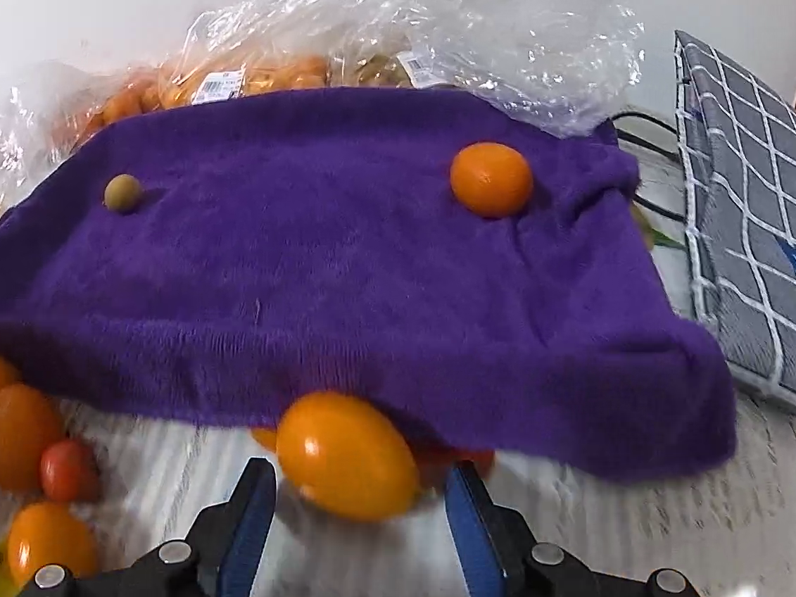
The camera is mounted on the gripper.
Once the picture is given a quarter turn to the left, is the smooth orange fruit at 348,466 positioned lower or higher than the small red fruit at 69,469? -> higher
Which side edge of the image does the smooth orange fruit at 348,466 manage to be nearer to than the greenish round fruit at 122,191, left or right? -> right
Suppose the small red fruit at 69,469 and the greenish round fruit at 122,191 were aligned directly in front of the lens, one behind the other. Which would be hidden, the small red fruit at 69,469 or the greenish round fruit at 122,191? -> the greenish round fruit
